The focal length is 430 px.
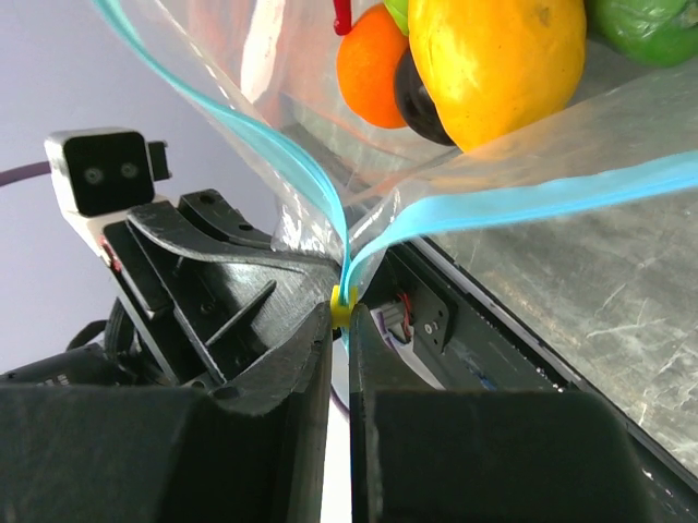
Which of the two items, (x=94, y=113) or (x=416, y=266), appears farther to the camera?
(x=94, y=113)

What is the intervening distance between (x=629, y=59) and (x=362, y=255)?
15.5cm

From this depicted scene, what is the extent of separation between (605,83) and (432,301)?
0.237 metres

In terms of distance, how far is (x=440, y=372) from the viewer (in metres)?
0.444

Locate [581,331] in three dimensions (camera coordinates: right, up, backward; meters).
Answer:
(0.141, -0.046, -0.267)

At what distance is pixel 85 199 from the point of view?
21.8 cm

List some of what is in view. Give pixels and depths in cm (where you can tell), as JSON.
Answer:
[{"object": "yellow fruit", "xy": [496, 60]}, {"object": "dark round fruit", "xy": [420, 107]}, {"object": "red chili", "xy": [343, 17]}, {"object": "teal zipper", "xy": [525, 202]}, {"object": "yellow slider", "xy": [341, 309], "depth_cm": 14.6}, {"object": "green fruit", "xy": [650, 25]}]

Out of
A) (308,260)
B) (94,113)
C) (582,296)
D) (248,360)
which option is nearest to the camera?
(308,260)

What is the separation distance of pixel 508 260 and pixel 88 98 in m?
0.487

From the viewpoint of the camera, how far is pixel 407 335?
474mm

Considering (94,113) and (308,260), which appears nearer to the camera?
(308,260)

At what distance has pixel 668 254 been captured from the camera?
204mm

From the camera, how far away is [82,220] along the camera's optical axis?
218 mm

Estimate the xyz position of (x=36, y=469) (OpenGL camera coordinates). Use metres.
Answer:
(-0.023, -0.015, -0.030)

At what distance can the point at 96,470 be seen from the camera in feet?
0.099

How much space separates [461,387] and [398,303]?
10.3 cm

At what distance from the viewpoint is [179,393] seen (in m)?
0.039

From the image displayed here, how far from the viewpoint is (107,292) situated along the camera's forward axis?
63.0 cm
